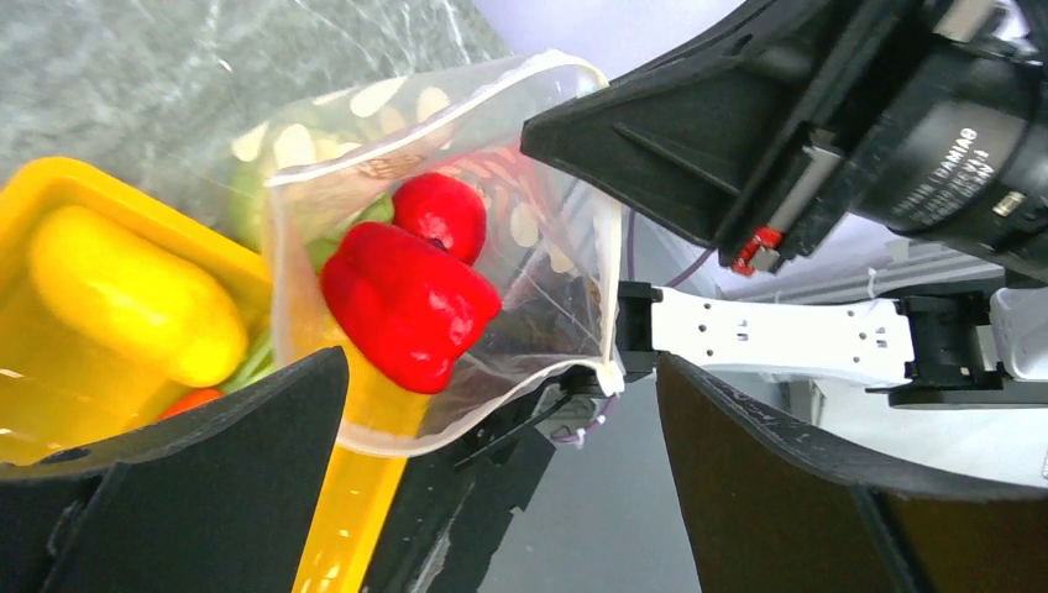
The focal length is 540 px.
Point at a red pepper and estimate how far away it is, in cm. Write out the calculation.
Pixel: (413, 303)
Endpoints: (364, 355), (439, 248)
Size in pixels = √((439 − 364)² + (355 − 248)²) = 131 px
True size ≈ 6.2 cm
Depth = focal length × true size / size in pixels = 540 × 6.2 / 131 = 25.6 cm
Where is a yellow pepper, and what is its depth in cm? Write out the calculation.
Pixel: (121, 290)
Endpoints: (110, 348), (162, 250)
Size in pixels = √((162 − 110)² + (348 − 250)²) = 111 px
True size ≈ 5.8 cm
Depth = focal length × true size / size in pixels = 540 × 5.8 / 111 = 28.2 cm
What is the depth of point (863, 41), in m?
0.135
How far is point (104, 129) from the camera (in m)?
0.330
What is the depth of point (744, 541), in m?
0.090
